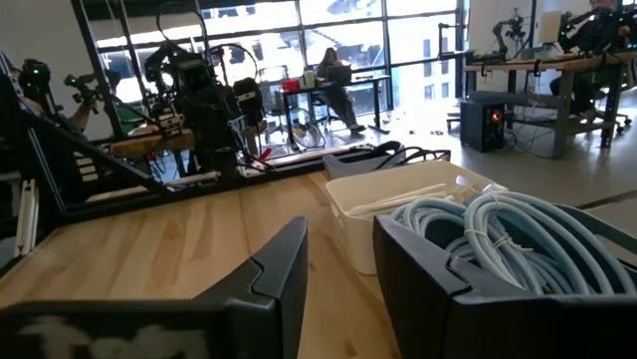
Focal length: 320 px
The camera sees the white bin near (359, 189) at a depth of 485 mm.
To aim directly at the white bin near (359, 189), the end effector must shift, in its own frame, down.
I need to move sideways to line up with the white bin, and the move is 52 mm to the right.
